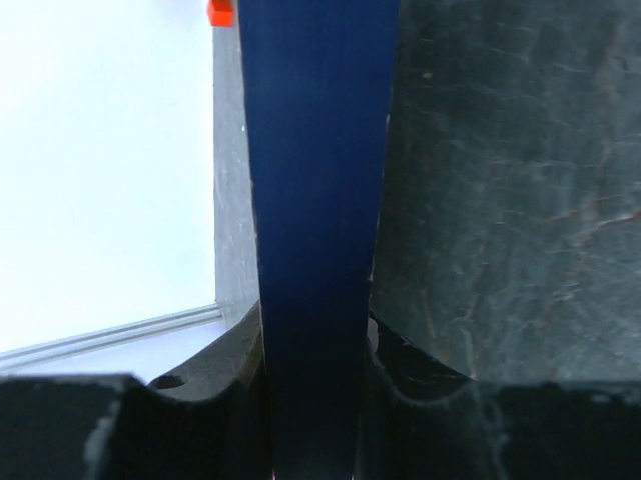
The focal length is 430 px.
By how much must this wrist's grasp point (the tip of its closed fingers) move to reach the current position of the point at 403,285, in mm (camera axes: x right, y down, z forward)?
(63, 15, 171)

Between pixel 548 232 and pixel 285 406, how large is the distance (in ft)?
0.551

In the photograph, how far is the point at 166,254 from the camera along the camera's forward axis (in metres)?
0.869

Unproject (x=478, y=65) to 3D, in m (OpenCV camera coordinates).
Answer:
(0.083, -0.092, 0.227)

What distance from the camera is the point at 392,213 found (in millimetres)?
317

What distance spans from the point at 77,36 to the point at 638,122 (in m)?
0.672

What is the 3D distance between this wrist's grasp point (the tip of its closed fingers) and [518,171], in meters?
0.133

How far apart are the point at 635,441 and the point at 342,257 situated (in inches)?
1.98

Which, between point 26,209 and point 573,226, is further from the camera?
point 26,209

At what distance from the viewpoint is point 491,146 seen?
0.751 feet

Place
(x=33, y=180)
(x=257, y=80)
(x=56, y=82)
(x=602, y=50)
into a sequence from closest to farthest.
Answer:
(x=257, y=80) < (x=602, y=50) < (x=56, y=82) < (x=33, y=180)

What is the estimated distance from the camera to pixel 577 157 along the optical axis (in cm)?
18.9

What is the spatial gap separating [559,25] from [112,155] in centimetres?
69.0

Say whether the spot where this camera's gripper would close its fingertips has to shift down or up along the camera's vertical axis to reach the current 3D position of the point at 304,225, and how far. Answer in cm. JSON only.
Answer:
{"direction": "up", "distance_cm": 2.1}

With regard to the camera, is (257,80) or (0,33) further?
(0,33)

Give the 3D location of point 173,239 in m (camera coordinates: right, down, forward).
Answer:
(-0.290, -0.001, 0.854)

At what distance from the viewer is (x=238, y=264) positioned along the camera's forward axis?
71.7 centimetres

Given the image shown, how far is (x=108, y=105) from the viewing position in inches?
26.10

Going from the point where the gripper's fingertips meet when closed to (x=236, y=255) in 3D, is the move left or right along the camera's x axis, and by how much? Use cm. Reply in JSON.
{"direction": "left", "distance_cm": 13.8}

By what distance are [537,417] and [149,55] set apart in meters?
0.731

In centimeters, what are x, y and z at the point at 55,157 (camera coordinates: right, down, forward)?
(-41.6, -13.0, 67.5)

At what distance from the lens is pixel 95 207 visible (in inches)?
29.55

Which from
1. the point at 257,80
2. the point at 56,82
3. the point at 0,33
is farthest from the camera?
the point at 56,82

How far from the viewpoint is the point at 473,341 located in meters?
0.265

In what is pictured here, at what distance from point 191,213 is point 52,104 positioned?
0.955 ft

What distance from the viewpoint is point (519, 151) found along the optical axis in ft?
0.702

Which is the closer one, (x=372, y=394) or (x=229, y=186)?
(x=372, y=394)
